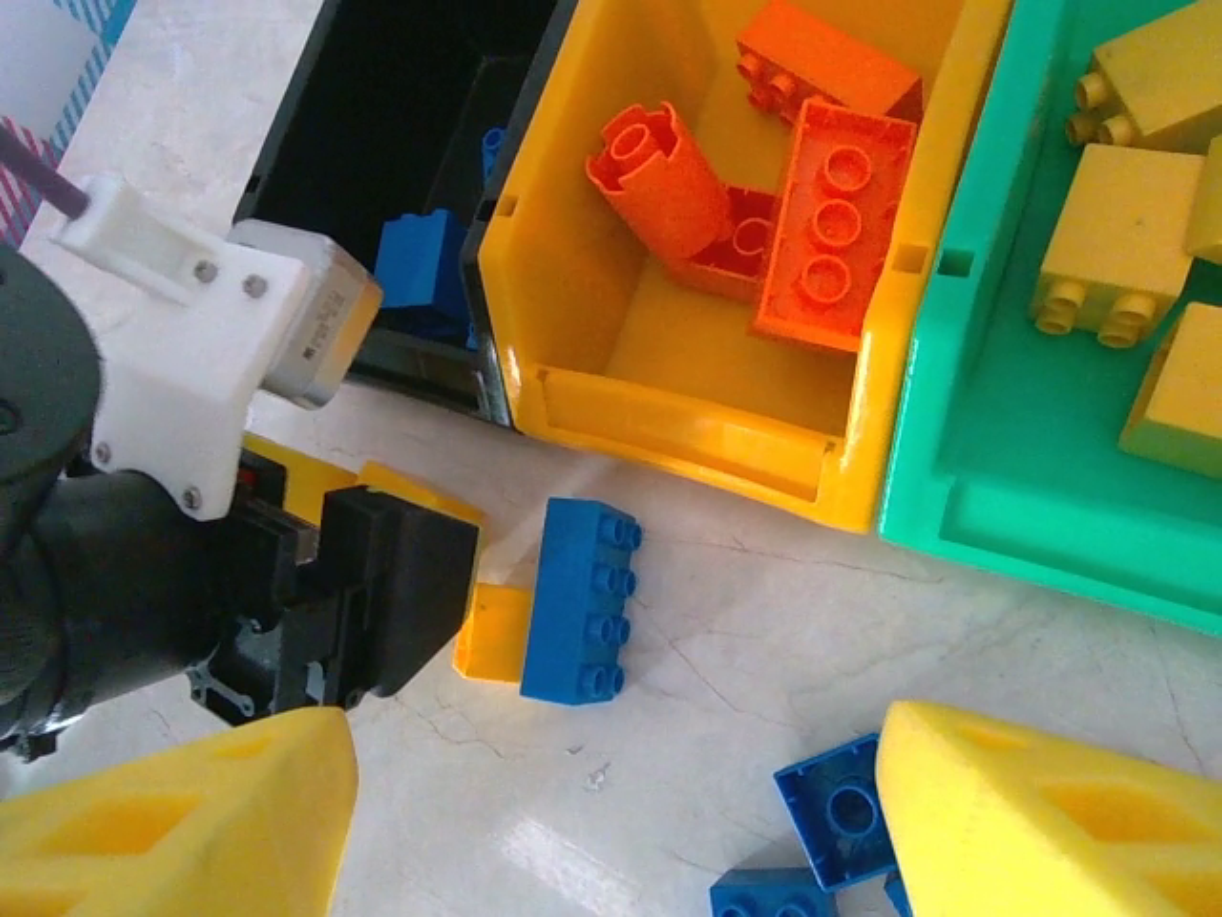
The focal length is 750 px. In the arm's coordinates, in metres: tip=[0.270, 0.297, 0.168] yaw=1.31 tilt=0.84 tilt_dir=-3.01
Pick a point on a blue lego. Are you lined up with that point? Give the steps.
Blue lego: at (587, 581)
Where the gripper would land if lowered straight down: (811, 714)
Gap right in the image ≈ -0.060 m
Gap up in the image ≈ 0.040 m
Image right, in the arm's axes = (cos(yaw), sin(yaw)) = (cos(1.31), sin(1.31)) = (0.258, 0.966)
Image up, in the arm's axes = (-sin(yaw), cos(yaw)) = (-0.966, 0.258)
Move = gap right × image right + gap up × image up = -0.060 × (0.258, 0.966) + 0.040 × (-0.966, 0.258) = (-0.054, -0.048) m
New position = tip + move = (0.270, 0.297) + (-0.054, -0.048) = (0.216, 0.249) m
Length of the move = √((-0.054)² + (-0.048)²) = 0.072 m
Lined up (within 0.02 m)? 0.072 ≥ 0.02, so no
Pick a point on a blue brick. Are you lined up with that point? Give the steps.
Blue brick: at (783, 883)
Where the gripper would land if lowered straight down: (811, 714)
Gap right in the image ≈ -0.009 m
Gap up in the image ≈ -0.045 m
Image right, in the arm's axes = (cos(yaw), sin(yaw)) = (cos(1.31), sin(1.31)) = (0.258, 0.966)
Image up, in the arm's axes = (-sin(yaw), cos(yaw)) = (-0.966, 0.258)
Move = gap right × image right + gap up × image up = -0.009 × (0.258, 0.966) + (-0.045) × (-0.966, 0.258) = (0.041, -0.020) m
New position = tip + move = (0.270, 0.297) + (0.041, -0.020) = (0.311, 0.277) m
Length of the move = √(0.041² + (-0.020)²) = 0.046 m
Lined up (within 0.02 m)? 0.046 ≥ 0.02, so no
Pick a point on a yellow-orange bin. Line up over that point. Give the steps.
Yellow-orange bin: at (638, 367)
Where the gripper would land if lowered straight down: (811, 714)
Gap right in the image ≈ -0.050 m
Gap up in the image ≈ 0.120 m
Image right, in the arm's axes = (cos(yaw), sin(yaw)) = (cos(1.31), sin(1.31)) = (0.258, 0.966)
Image up, in the arm's axes = (-sin(yaw), cos(yaw)) = (-0.966, 0.258)
Move = gap right × image right + gap up × image up = -0.050 × (0.258, 0.966) + 0.120 × (-0.966, 0.258) = (-0.129, -0.017) m
New position = tip + move = (0.270, 0.297) + (-0.129, -0.017) = (0.141, 0.280) m
Length of the move = √((-0.129)² + (-0.017)²) = 0.130 m
Lined up before moving (within 0.02 m)? 0.130 ≥ 0.02, so no
